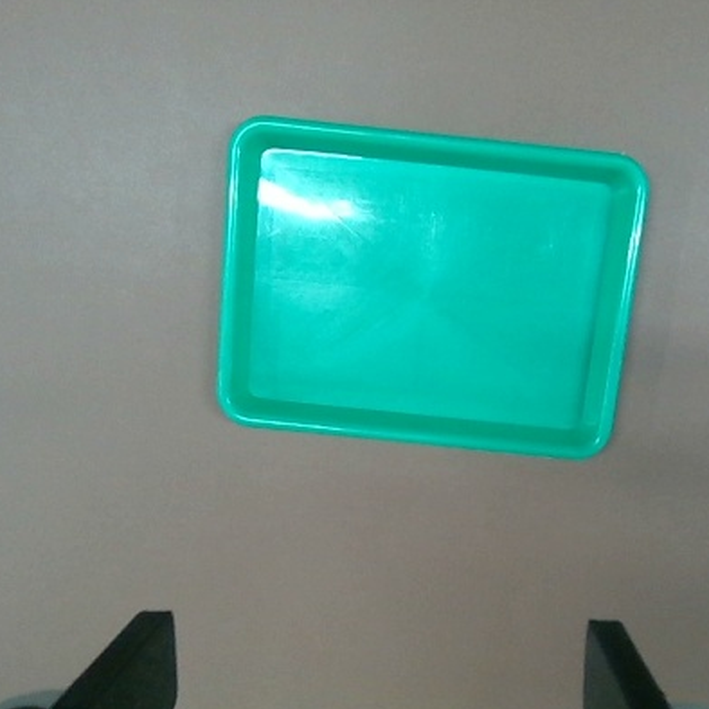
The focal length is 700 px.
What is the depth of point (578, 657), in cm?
66.8
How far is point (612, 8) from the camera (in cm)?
55.6
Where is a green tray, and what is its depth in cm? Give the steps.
Location: (429, 288)
Edges: (225, 267), (628, 309)
Size in pixels = √((628 - 225)² + (309 - 267)²) = 405 px
True size ≈ 33.7 cm
Distance from the camera = focal length · true size / size in pixels = 700 · 33.7 / 405 = 58.2 cm
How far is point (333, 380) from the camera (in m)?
0.617
